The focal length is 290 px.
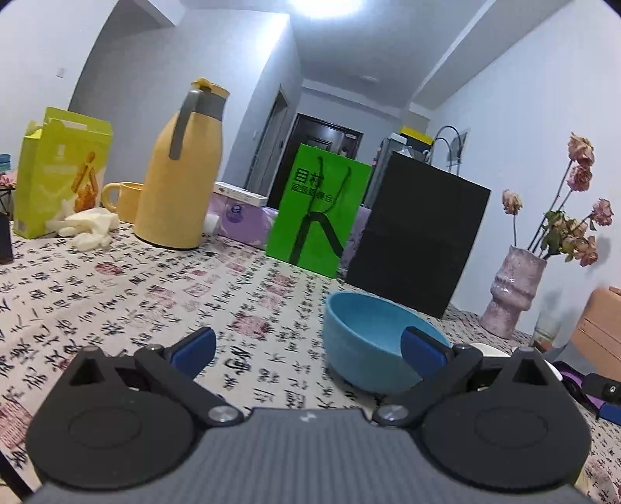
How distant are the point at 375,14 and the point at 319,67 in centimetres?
191.6

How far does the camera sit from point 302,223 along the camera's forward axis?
0.68 meters

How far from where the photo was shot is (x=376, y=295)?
68.3 centimetres

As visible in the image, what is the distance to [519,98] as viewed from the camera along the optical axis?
131.5cm

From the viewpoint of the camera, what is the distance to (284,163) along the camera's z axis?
505.4 centimetres

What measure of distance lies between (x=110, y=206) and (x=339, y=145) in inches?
193.41

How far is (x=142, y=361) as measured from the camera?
0.08m

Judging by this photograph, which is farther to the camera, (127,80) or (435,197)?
(127,80)

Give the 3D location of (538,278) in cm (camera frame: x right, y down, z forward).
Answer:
(64.1, 5.8, 62.0)

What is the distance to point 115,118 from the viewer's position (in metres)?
2.72

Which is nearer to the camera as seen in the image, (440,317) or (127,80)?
(440,317)

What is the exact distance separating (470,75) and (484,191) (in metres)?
2.61

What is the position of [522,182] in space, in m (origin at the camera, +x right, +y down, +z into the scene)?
(1.170, -0.413, 1.229)

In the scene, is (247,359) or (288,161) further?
(288,161)

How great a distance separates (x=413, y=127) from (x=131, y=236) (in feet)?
13.63

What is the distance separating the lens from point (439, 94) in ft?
9.69

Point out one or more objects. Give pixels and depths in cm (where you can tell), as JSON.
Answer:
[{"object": "blue bowl", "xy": [374, 341]}, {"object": "bench", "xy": [116, 295], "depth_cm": 29.0}]

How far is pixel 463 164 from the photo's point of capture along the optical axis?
2.12 metres
